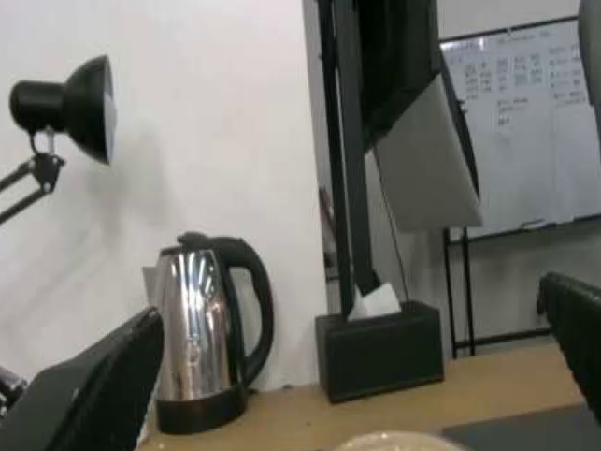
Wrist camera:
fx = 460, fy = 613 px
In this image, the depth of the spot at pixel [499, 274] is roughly 3.09 m.
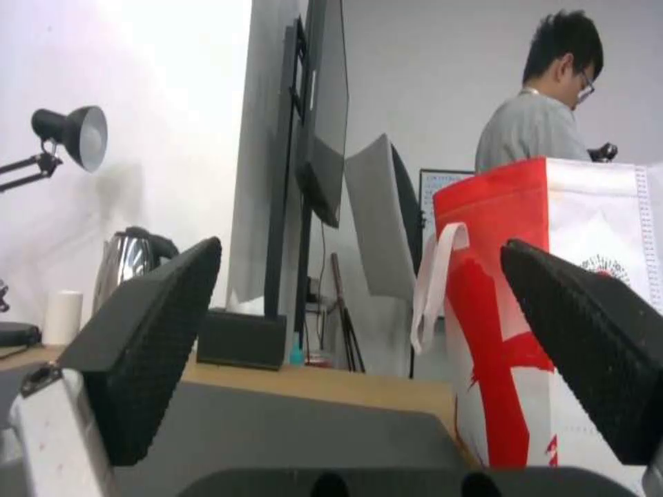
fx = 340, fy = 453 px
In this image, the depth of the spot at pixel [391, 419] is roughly 0.59 m.
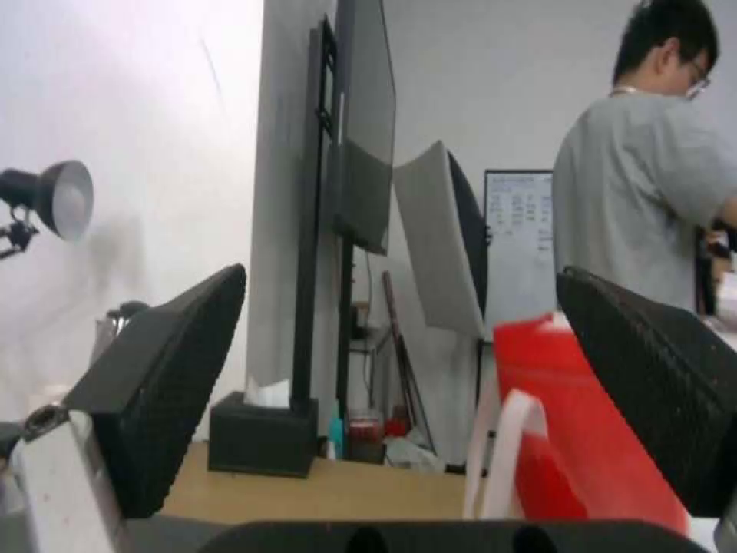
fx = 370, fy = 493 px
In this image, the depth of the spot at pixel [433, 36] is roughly 3.03 m.
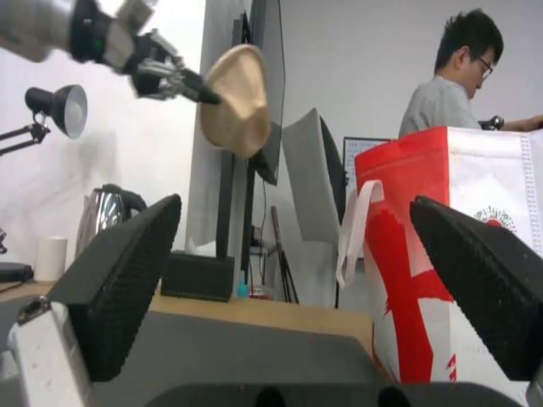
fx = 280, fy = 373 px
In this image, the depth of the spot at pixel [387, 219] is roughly 0.38 m.
